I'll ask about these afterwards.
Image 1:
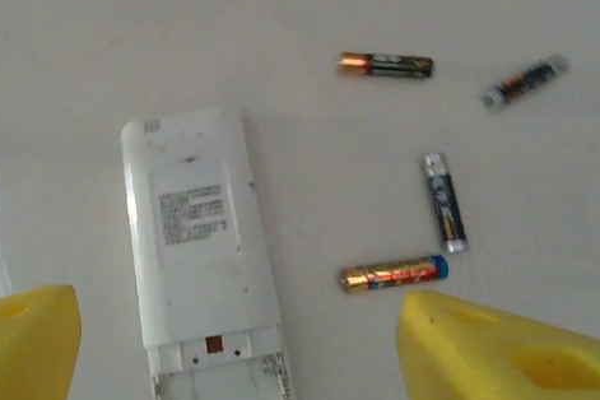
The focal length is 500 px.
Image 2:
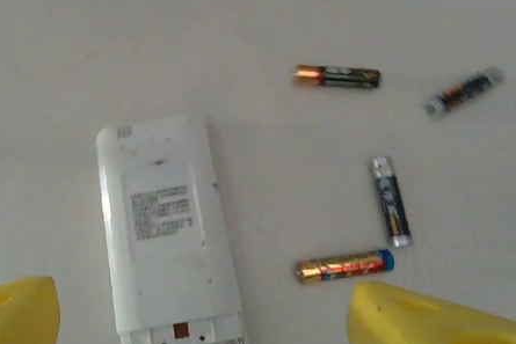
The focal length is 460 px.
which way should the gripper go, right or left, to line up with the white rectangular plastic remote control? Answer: Left
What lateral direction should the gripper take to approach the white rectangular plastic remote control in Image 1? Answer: Left
